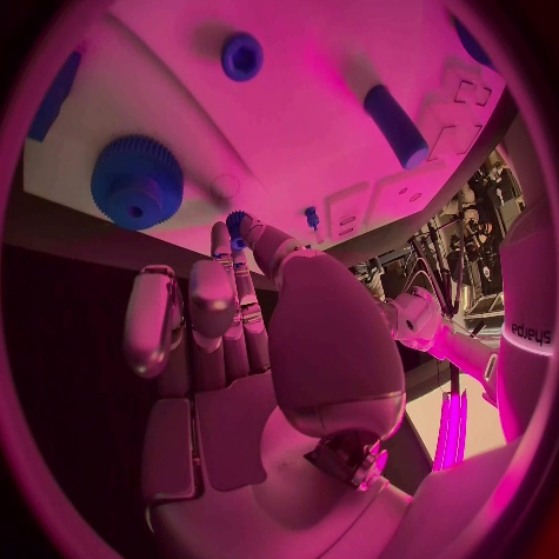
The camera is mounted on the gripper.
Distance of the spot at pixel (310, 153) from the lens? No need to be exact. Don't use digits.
nine centimetres
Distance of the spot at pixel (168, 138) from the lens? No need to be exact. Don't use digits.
six centimetres
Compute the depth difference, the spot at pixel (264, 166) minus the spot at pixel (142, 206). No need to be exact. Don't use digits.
three centimetres
